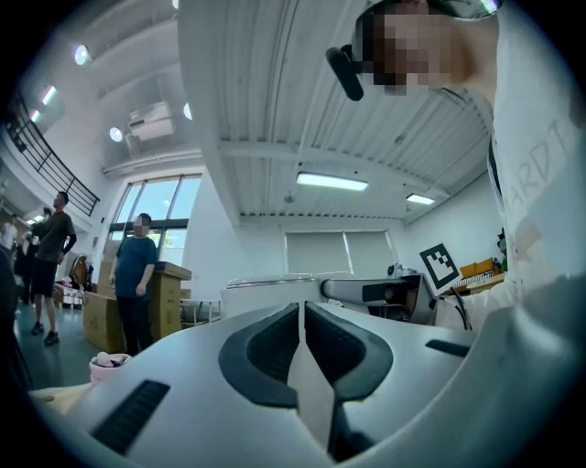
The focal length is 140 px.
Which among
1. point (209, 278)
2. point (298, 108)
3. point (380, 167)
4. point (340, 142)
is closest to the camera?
point (298, 108)

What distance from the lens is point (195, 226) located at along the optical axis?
2.763m

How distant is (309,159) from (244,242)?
7.059ft

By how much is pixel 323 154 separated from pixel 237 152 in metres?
1.178

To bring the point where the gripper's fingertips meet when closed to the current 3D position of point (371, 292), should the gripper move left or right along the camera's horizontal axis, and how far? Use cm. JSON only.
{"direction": "right", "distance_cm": 8.9}

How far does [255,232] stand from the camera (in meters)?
3.115

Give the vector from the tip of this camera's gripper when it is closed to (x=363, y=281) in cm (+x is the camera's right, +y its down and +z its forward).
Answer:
(7.8, 0.9, 5.3)

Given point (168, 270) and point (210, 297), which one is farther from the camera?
point (210, 297)

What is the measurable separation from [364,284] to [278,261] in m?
2.929

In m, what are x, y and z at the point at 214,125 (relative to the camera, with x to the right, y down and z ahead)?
(-0.895, -1.200, 1.161)

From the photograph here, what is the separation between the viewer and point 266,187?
7.859ft

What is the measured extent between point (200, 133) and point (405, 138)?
2871 millimetres

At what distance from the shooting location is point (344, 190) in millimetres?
2788

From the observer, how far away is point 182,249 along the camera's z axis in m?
2.755

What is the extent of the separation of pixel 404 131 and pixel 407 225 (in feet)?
13.492

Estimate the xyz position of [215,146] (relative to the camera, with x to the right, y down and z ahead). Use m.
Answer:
(-0.929, -1.015, 1.312)

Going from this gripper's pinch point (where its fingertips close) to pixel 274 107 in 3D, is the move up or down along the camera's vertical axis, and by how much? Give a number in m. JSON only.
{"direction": "up", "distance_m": 1.468}

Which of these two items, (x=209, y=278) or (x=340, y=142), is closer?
(x=340, y=142)

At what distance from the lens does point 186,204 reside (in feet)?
10.670

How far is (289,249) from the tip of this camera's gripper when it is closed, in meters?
3.158

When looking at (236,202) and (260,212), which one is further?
(260,212)

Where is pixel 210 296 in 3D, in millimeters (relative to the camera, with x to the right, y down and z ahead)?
(-1671, 1225, 2308)

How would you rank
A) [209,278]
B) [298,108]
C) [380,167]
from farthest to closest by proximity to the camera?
[209,278] > [380,167] > [298,108]

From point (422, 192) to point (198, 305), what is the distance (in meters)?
5.621

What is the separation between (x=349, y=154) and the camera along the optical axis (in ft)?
6.519

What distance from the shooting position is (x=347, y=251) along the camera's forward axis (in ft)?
11.811

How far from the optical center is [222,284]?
2.477 meters
